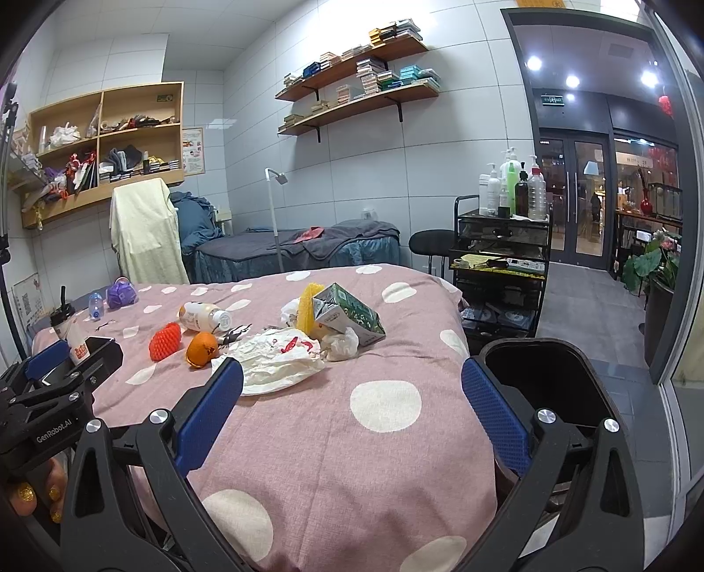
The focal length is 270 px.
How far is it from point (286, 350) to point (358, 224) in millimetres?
1130

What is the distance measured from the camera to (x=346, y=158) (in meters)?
1.681

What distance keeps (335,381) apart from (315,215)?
1875 millimetres

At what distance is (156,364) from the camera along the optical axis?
1.184ft

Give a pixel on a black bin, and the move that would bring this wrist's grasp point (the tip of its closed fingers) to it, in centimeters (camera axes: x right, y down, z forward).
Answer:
(541, 374), offset (35.6, 13.4, 27.2)

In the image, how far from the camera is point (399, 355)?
12.95 inches

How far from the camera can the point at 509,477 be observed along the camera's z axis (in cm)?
18.6

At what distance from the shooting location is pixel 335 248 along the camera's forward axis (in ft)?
3.716

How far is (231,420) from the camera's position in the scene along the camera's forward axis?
0.769ft

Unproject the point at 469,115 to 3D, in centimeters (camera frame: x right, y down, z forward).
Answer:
(59.5, -86.5, 109.5)

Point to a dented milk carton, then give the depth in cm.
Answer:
(348,315), 37.1 cm

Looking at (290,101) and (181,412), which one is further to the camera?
(290,101)

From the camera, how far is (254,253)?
1381mm

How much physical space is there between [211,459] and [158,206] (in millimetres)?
1766

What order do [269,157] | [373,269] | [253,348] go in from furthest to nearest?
[269,157] → [373,269] → [253,348]

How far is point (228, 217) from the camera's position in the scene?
9.186ft

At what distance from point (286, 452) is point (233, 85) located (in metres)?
3.490

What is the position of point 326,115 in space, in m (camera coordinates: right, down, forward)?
(-0.172, -1.083, 1.484)

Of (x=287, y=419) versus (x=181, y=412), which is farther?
(x=287, y=419)
